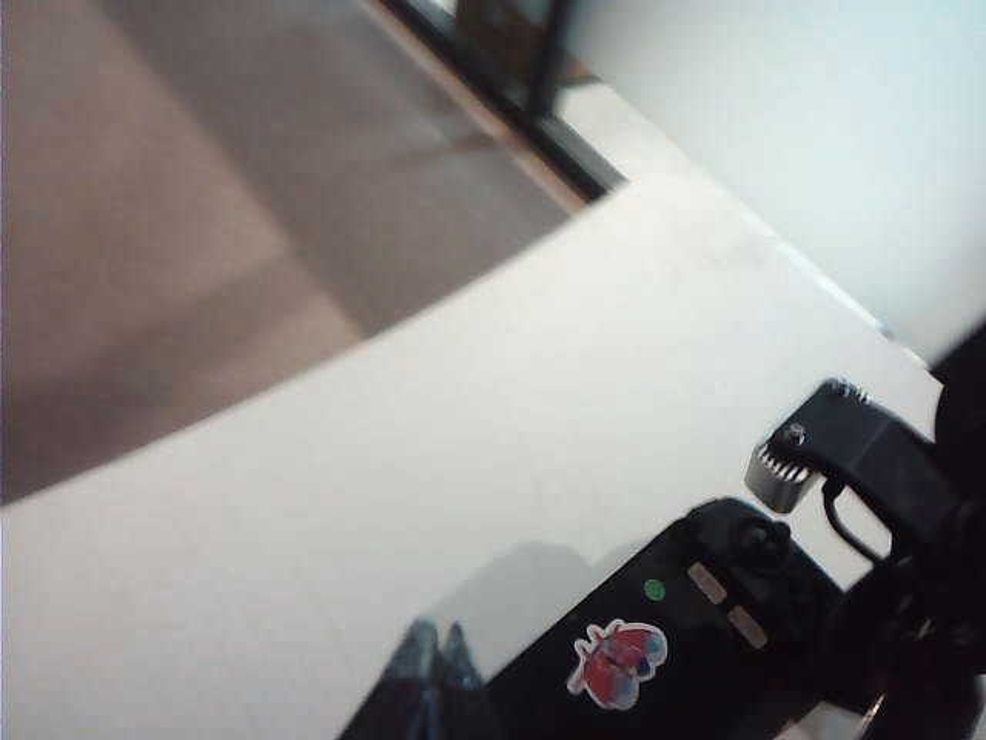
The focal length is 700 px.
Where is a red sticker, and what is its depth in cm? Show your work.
Position in the image: (617, 666)
Edge pixels: (609, 709), (625, 621)
Span in pixels = √((625 − 609)² + (709 − 621)²) = 89 px
True span ≈ 3.7 cm
Depth = focal length × true span ÷ span in pixels = 700 × 3.7 ÷ 89 = 29.1 cm
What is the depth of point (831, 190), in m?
1.106
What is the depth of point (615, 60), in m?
1.317
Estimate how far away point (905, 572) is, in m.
0.263
